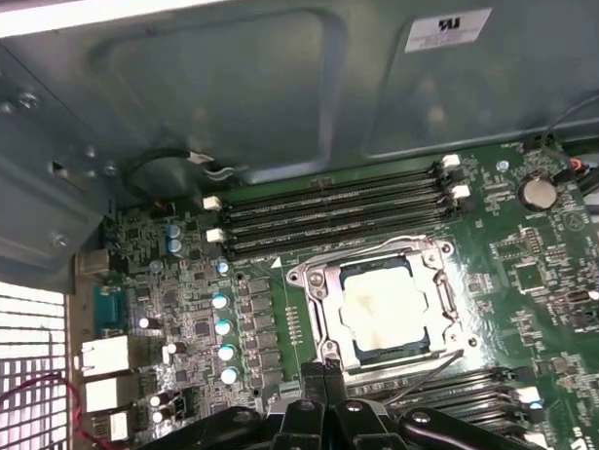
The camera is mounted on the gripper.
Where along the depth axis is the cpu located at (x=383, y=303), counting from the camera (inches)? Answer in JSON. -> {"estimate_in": 8.6}
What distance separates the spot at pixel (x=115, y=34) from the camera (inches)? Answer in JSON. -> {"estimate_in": 4.9}
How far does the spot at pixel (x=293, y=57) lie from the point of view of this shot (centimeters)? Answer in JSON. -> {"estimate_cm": 15.1}
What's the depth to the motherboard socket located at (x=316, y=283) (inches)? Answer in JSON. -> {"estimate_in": 8.9}
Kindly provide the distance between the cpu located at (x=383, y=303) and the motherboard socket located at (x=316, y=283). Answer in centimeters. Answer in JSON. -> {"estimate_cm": 4.0}
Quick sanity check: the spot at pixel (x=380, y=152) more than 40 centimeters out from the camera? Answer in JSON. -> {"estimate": false}
